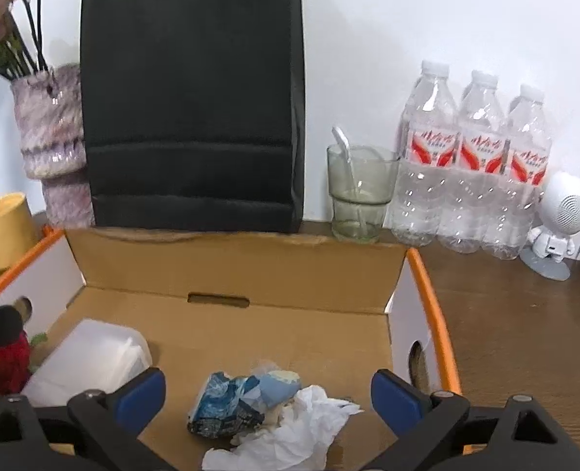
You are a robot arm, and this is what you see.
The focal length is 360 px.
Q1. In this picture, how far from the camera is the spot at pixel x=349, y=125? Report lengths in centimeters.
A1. Approx. 44.8 cm.

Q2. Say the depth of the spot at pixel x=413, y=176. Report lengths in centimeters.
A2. Approx. 40.5 cm.

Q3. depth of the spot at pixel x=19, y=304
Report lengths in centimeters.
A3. Approx. 24.6 cm.

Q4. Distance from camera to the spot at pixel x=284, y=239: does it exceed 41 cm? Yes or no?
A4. No.

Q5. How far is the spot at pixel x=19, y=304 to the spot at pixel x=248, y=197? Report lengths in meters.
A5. Approx. 0.252 m.

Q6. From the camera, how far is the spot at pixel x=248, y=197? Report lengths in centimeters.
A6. Approx. 38.3 cm.

